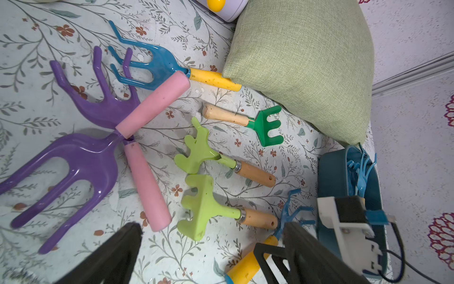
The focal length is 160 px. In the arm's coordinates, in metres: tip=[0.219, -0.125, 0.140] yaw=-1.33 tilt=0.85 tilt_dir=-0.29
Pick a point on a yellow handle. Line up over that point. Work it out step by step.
Yellow handle: at (211, 78)
Where the gripper would land: (169, 206)
Error right in the image ≈ 0.059 m
Error up in the image ≈ 0.182 m
Image right, in the arm's axes = (cos(yaw), sin(yaw)) = (cos(-1.33), sin(-1.33)) = (0.238, -0.971)
Image up, in the arm's axes = (-sin(yaw), cos(yaw)) = (0.971, 0.238)
Move = error right × image right + error up × image up = 0.059 × (0.238, -0.971) + 0.182 × (0.971, 0.238) = (0.191, -0.014) m
New position = tip + move = (0.219, -0.125) + (0.191, -0.014) = (0.410, -0.139) m
Distance to move = √(0.191² + (-0.014)²) = 0.192 m
Lined up already (within 0.02 m)? 0.192 ≥ 0.02, so no
